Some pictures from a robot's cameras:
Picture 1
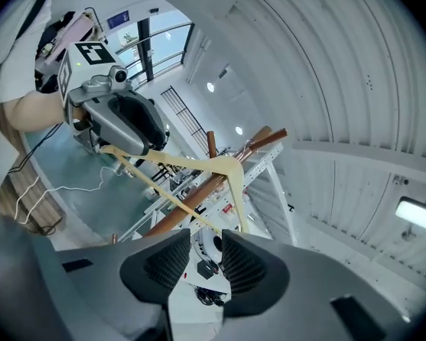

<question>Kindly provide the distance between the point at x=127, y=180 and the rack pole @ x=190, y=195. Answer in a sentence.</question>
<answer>A straight line from the point at x=127, y=180 to the rack pole @ x=190, y=195 would be 2915mm long.</answer>
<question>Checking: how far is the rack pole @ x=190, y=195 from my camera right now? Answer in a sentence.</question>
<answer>In this image, the depth of the rack pole @ x=190, y=195 is roughly 252mm.</answer>
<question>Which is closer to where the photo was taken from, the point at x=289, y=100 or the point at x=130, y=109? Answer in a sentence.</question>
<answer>Of the two, the point at x=289, y=100 and the point at x=130, y=109, the one nearest the camera is the point at x=130, y=109.</answer>
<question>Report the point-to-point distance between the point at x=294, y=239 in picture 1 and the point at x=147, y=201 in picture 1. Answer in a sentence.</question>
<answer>The real-world distance between the point at x=294, y=239 in picture 1 and the point at x=147, y=201 in picture 1 is approximately 2932mm.</answer>
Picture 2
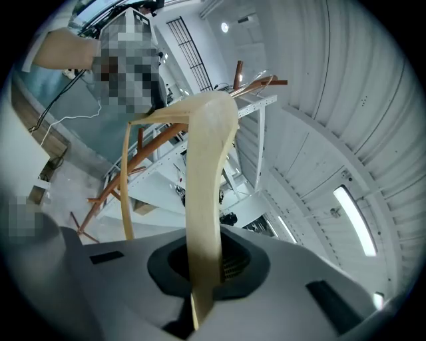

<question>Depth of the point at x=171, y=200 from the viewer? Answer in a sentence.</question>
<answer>The estimated depth of the point at x=171, y=200 from the camera is 1260mm.</answer>
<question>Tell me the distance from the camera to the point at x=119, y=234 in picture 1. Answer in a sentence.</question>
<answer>The range from the camera to the point at x=119, y=234 in picture 1 is 1189mm.</answer>
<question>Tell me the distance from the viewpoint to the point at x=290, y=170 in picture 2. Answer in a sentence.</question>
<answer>The depth of the point at x=290, y=170 in picture 2 is 2080mm.</answer>
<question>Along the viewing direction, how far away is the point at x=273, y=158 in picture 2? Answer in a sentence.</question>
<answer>The point at x=273, y=158 in picture 2 appears at a camera distance of 2564mm.</answer>
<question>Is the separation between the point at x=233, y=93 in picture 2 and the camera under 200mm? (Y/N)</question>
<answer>N</answer>
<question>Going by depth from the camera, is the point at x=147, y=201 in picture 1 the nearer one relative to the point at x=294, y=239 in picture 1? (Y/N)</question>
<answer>N</answer>
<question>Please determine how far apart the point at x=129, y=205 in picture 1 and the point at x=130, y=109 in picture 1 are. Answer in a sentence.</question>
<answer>Going straight from the point at x=129, y=205 in picture 1 to the point at x=130, y=109 in picture 1 covers 2367mm.</answer>
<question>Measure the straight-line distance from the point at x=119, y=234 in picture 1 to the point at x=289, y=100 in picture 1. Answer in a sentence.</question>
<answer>The 3D distance between the point at x=119, y=234 in picture 1 and the point at x=289, y=100 in picture 1 comes to 2767mm.</answer>
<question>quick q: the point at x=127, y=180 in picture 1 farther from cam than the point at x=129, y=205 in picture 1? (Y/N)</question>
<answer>Y</answer>
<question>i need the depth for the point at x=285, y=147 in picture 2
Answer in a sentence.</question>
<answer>The camera's distance to the point at x=285, y=147 in picture 2 comes out to 1886mm.</answer>
